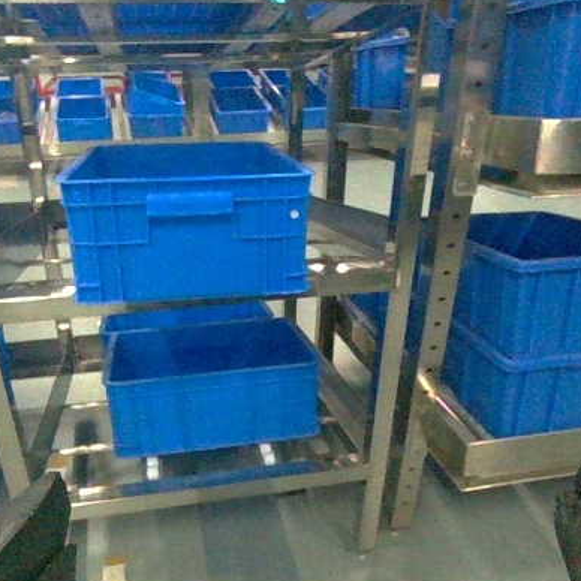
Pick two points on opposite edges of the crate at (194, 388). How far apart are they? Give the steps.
Actual size ~ 40.3 cm
Endpoints: (108, 397), (318, 376)
Size in pixels = sqrt((318 - 108)**2 + (397 - 376)**2) = 211 px
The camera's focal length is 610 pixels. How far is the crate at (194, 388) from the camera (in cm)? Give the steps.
Depth = focal length * actual size / size in pixels = 610 * 40.3 / 211 = 116.5 cm
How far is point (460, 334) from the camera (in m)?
1.160
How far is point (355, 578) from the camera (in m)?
1.257
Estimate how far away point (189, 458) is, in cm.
127.3
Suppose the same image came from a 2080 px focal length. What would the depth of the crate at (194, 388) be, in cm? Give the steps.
Depth = focal length * actual size / size in pixels = 2080 * 40.3 / 211 = 397.3 cm
